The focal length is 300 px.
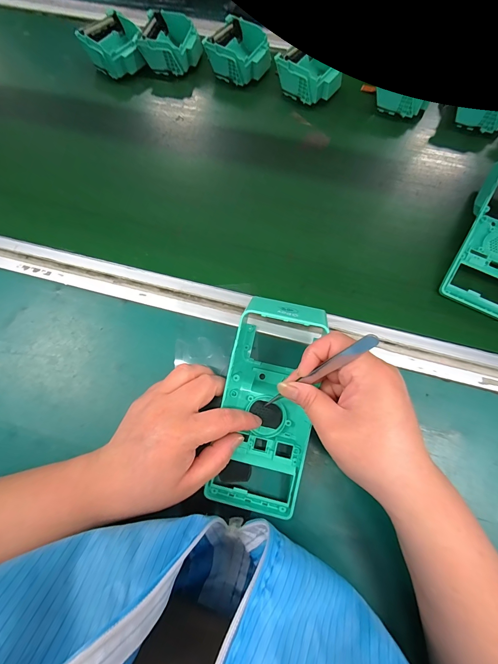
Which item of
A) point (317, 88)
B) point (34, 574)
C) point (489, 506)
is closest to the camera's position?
point (34, 574)

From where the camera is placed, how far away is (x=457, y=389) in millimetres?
292

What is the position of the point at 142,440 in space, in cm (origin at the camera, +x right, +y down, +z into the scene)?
(-8.0, 8.1, 23.3)

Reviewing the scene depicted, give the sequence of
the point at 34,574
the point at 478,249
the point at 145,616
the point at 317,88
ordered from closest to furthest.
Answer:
the point at 145,616, the point at 34,574, the point at 478,249, the point at 317,88

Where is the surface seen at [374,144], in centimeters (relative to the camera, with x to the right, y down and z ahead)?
(17.1, -25.7, 39.2)

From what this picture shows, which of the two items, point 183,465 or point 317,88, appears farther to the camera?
point 317,88

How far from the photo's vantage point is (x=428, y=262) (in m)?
0.338

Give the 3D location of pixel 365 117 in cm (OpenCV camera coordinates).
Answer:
(16.5, -30.3, 40.3)

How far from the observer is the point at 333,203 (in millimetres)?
364

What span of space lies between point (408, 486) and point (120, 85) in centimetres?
60.6

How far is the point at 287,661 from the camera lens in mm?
159

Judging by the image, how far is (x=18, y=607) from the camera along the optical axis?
0.572ft

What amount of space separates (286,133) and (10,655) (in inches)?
20.61

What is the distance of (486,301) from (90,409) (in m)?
0.428

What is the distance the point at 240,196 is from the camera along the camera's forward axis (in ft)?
1.221

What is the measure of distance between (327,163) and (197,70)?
0.259 m

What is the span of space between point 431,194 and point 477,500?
341mm

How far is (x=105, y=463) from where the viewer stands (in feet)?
0.790

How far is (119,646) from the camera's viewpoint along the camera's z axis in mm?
158

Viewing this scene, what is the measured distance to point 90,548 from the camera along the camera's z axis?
208mm

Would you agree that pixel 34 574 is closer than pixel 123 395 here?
Yes

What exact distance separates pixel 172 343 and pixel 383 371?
0.682ft

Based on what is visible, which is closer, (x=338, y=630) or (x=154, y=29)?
(x=338, y=630)
